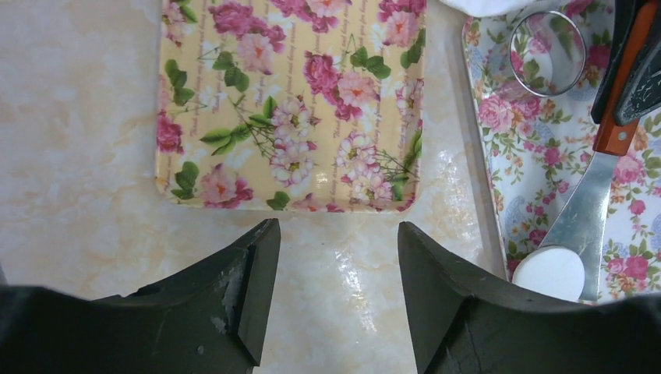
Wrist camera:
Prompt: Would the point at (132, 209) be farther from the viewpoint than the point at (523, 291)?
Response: yes

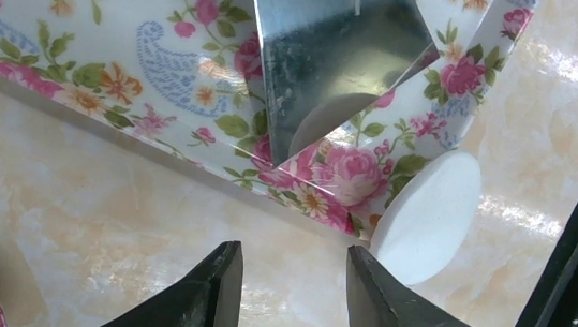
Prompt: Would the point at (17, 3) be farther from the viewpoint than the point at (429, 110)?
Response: no

